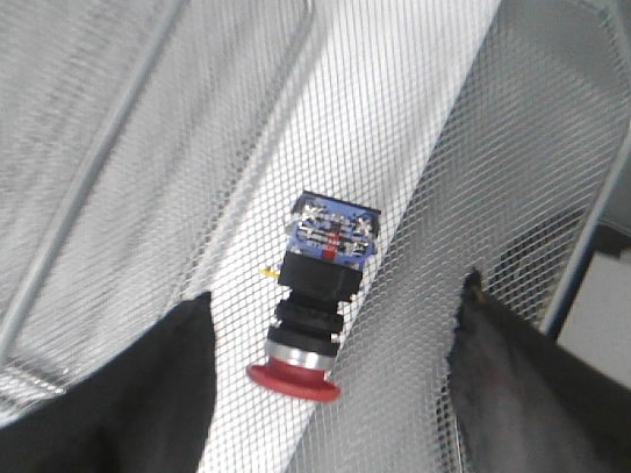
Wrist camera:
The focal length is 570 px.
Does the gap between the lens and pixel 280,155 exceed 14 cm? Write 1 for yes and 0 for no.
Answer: 1
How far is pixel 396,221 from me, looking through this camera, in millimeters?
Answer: About 344 mm.
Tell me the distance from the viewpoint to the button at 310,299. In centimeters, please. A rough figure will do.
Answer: About 22 cm.
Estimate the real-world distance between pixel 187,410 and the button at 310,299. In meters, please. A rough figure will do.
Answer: About 0.13 m.
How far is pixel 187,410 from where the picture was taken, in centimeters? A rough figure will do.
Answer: About 10 cm.
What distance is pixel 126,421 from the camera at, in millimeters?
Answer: About 78 mm.
